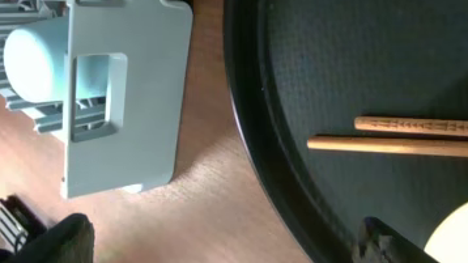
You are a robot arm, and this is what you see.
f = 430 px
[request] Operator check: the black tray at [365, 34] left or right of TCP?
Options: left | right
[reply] right
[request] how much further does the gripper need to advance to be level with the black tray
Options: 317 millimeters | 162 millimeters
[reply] 162 millimeters
